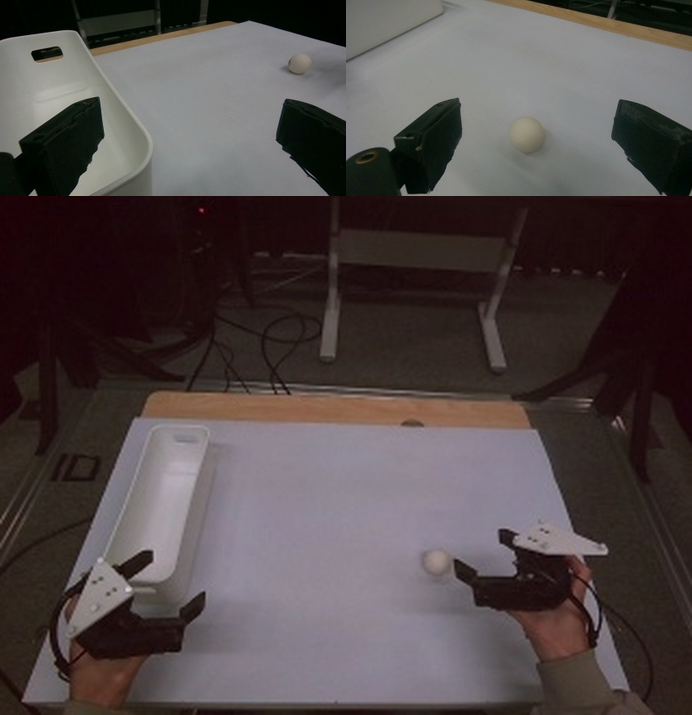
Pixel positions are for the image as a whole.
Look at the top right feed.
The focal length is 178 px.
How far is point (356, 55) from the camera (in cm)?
34.4
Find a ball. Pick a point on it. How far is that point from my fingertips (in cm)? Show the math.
Where the fingertips would meet: pixel (532, 108), depth ≈ 11.2 cm
Ball: pixel (525, 135), depth ≈ 18.6 cm
Ahead = object depth - fingertip depth = 18.6 - 11.2 = 7.4 cm
Right of the fingertips ≈ -0.1 cm
Down from the fingertips ≈ 3.2 cm
Distance = sqrt(ahead^2 + right^2 + down^2) = sqrt(7.4^2 + (-0.1)^2 + 3.2^2) = 8.1 cm
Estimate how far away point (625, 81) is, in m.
0.273
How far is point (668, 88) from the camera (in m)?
0.259
